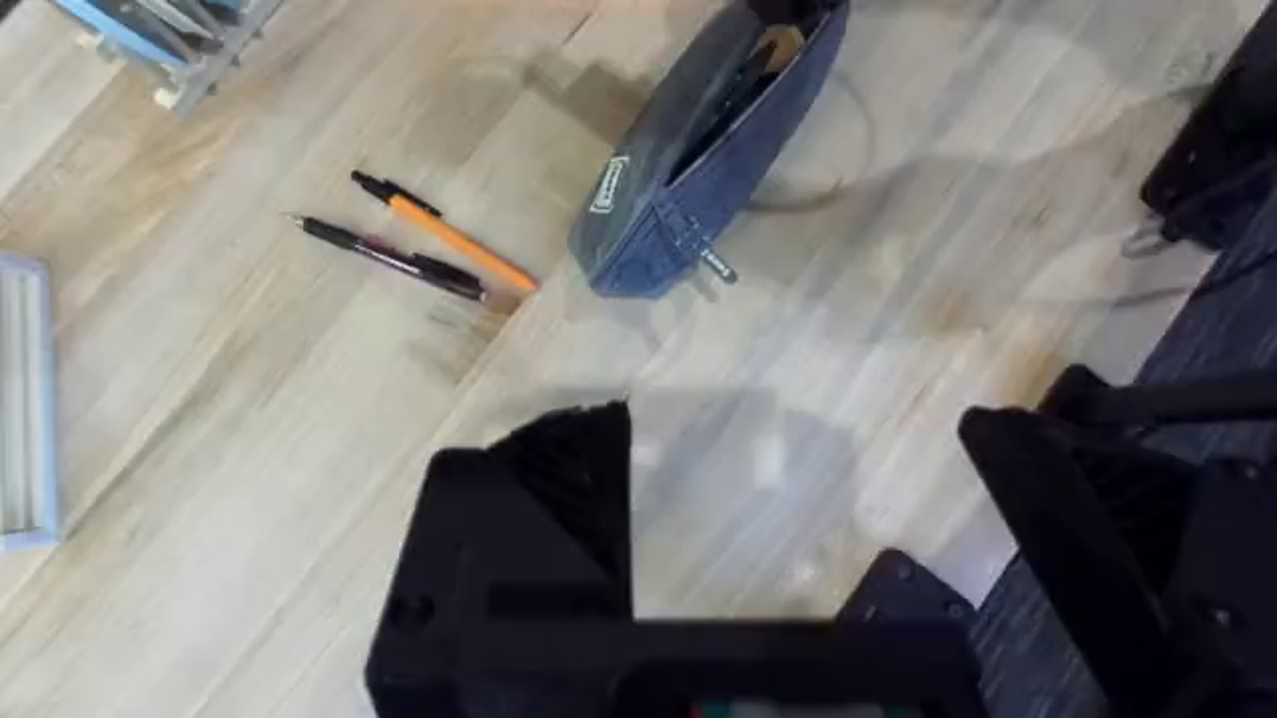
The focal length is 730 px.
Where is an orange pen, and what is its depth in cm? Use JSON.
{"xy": [406, 206], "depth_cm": 48.3}
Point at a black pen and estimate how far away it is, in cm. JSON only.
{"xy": [435, 272], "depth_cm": 48.0}
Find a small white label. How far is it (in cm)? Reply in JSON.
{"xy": [605, 198], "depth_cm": 44.0}
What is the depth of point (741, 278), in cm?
49.1
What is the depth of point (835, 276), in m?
0.492
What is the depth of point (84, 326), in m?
0.478
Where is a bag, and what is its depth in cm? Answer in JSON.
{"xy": [721, 118], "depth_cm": 44.5}
